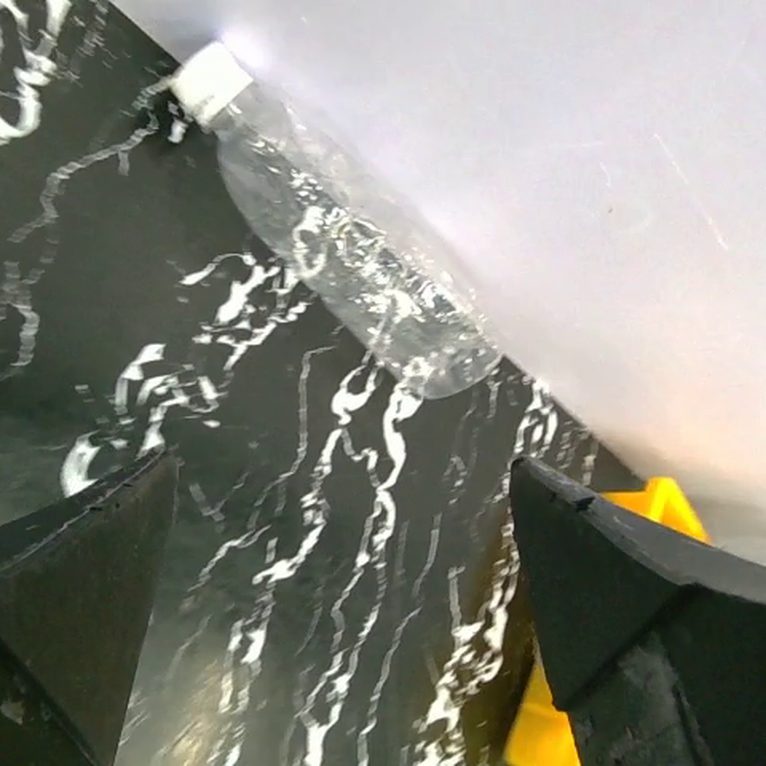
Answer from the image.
(1) After rotating the photo 90 degrees counterclockwise, is the bottle near (353, 243) lower or higher than the white cap near (211, 78)?
Solution: higher
(2) Camera's view: is leftward or rightward the way to push the bottle near (353, 243) so it ends up touching the white cap near (211, 78)?
Solution: leftward
